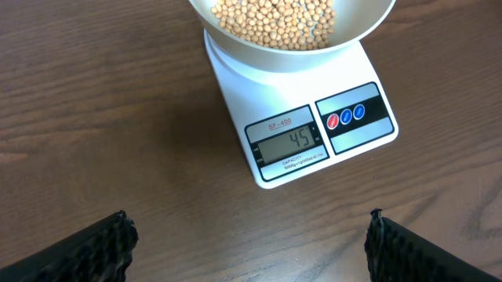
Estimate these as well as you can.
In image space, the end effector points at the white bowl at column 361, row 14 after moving up.
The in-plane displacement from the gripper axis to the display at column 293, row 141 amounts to 39 millimeters right and 33 millimeters down.
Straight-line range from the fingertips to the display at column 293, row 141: 153 millimeters.
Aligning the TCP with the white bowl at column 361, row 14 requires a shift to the right.
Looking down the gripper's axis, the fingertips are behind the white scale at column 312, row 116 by 159 millimeters.
